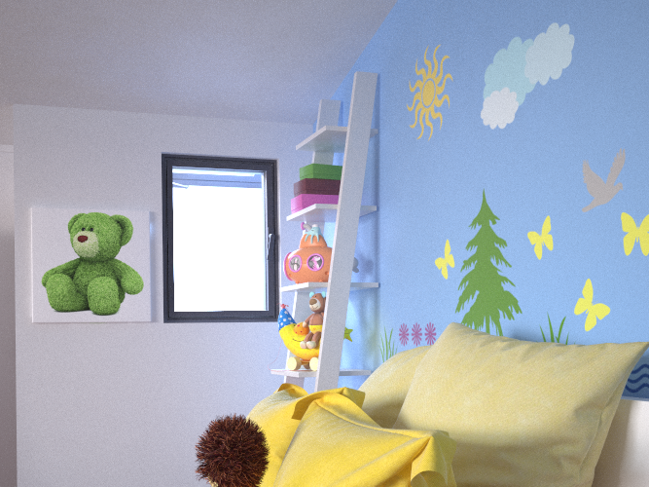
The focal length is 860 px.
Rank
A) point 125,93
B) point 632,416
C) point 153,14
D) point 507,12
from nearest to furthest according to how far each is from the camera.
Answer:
point 632,416 → point 507,12 → point 153,14 → point 125,93

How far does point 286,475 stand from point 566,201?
36.3 inches

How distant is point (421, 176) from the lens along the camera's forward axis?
274 centimetres

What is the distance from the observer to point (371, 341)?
3088mm

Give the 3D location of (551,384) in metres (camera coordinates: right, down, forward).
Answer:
(0.43, 0.27, 1.62)

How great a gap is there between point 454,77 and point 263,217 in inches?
53.6

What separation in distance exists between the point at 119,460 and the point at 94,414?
21 centimetres

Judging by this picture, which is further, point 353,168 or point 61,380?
point 61,380

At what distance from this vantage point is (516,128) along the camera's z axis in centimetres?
223

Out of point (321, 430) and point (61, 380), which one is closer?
point (321, 430)

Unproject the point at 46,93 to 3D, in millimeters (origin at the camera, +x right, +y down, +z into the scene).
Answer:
(-1044, -560, 3295)

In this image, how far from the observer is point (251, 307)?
11.9 ft

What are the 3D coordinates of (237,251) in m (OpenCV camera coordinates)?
(-0.37, 0.04, 3.64)

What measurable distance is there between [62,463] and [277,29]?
1.80 meters

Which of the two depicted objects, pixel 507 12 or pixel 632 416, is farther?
pixel 507 12

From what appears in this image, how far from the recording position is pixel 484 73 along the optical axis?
2.39 meters

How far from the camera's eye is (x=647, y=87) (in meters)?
1.77

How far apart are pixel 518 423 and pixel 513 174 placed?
2.67ft

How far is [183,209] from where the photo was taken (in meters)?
3.59

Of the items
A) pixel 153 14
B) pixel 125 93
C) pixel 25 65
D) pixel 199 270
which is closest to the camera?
pixel 153 14

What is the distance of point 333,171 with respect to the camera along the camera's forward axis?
321 cm

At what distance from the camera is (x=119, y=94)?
11.0ft

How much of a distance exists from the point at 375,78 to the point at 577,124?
1.18m
